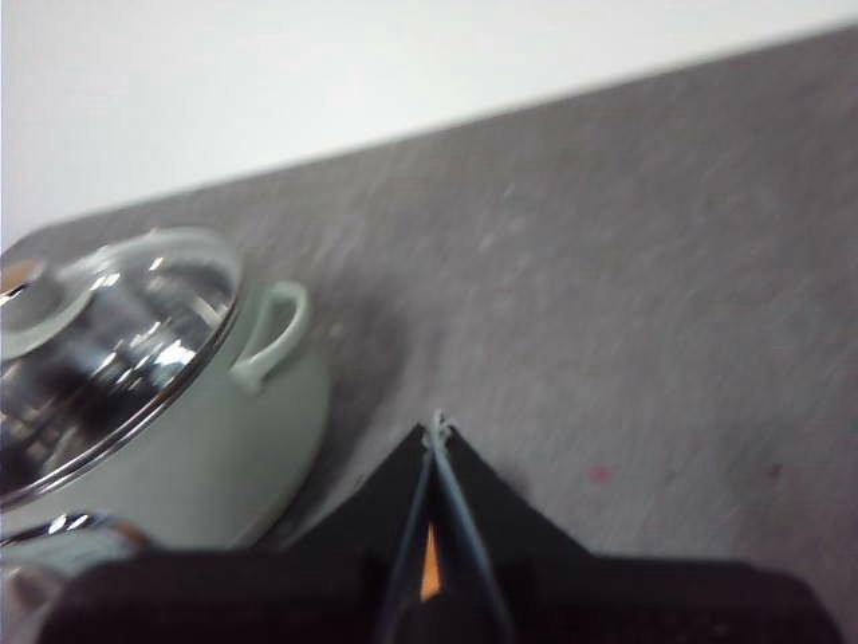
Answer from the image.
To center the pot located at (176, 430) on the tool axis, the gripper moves 140 mm to the left and 99 mm down.
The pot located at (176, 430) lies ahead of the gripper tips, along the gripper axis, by 165 mm.
